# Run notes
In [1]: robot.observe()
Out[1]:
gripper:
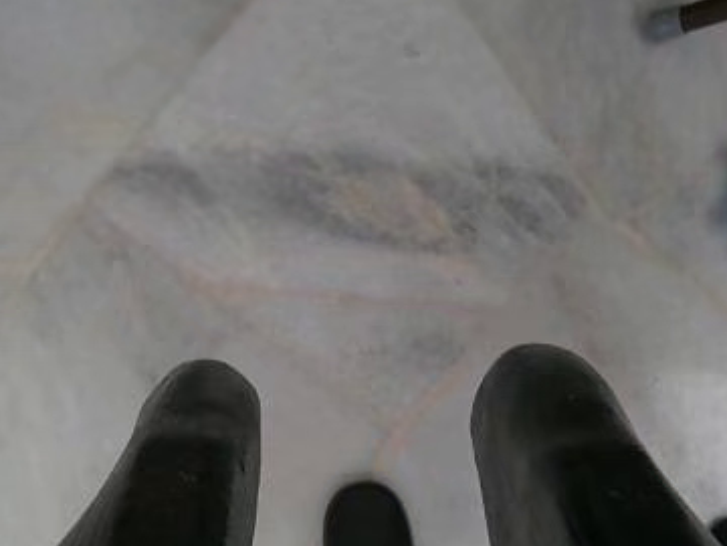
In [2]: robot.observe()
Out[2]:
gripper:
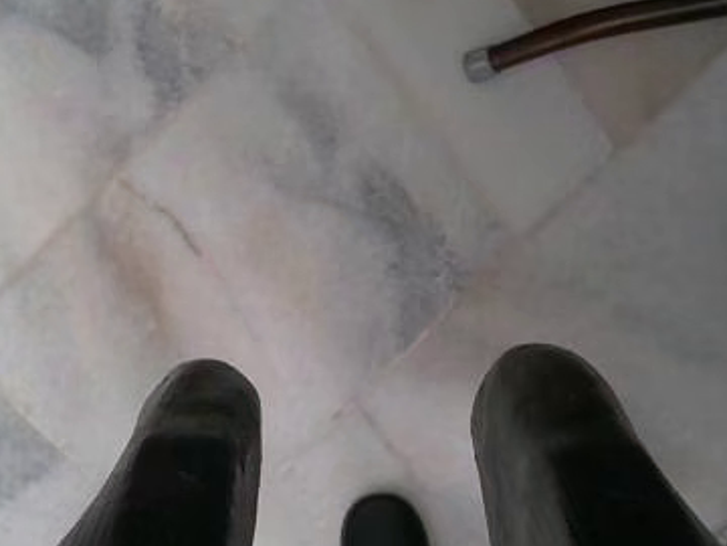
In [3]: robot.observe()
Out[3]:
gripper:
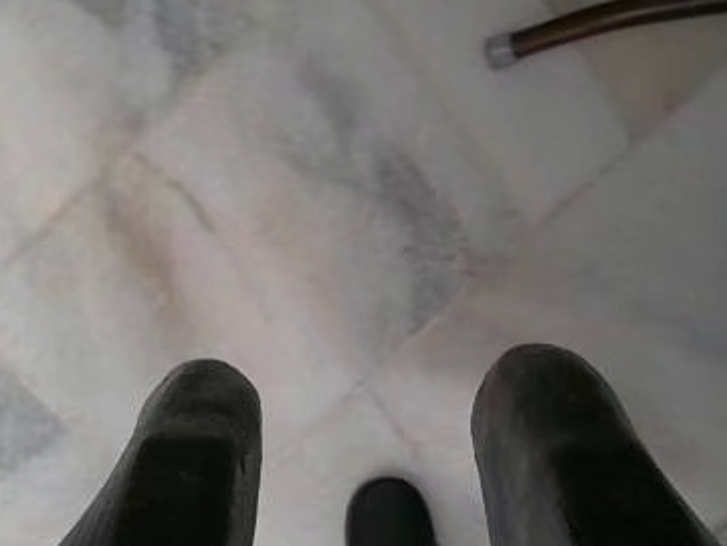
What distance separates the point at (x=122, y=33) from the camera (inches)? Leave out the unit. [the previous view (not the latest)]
27.7

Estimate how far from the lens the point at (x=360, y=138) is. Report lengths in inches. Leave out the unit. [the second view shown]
27.2

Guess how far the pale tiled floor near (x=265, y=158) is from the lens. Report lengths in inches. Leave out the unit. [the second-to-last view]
27.0

